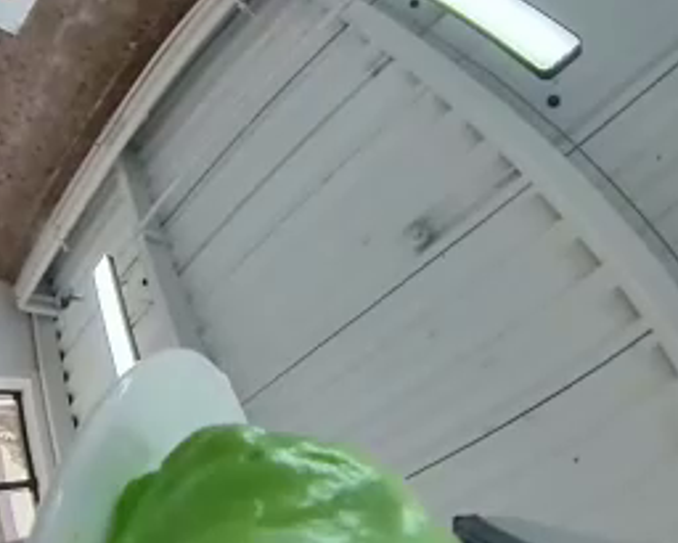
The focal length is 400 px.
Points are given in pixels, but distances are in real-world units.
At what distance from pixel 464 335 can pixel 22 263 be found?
396.7 centimetres

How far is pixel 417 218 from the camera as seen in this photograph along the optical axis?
70.47 inches

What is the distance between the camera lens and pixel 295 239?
6.867ft

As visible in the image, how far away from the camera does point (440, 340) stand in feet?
5.29

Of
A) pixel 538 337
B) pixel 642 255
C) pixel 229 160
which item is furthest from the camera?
pixel 229 160

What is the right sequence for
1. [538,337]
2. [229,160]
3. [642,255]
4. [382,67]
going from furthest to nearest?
1. [229,160]
2. [382,67]
3. [538,337]
4. [642,255]

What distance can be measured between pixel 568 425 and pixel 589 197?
80.0 centimetres

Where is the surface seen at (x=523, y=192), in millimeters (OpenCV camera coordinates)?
(748, -333, 1592)

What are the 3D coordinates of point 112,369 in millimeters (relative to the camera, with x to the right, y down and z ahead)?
(-1742, 728, 2696)

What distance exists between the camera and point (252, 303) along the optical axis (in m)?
2.14

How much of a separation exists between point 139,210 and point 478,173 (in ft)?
7.24

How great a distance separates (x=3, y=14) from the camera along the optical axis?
1.47 metres

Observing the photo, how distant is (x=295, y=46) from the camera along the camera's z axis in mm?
2462

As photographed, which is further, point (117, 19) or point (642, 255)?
point (117, 19)

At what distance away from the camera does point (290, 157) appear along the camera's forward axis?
7.358 ft

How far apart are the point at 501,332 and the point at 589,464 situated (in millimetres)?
588

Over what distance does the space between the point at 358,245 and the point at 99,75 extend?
2.35 metres

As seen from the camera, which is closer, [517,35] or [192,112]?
[517,35]

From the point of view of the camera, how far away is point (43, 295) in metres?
3.34

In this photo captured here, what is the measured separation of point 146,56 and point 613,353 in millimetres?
3318

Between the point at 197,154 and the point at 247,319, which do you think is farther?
the point at 197,154

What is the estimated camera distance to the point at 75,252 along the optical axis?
3360mm

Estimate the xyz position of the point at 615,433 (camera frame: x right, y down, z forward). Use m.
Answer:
(1.000, 0.533, 1.218)
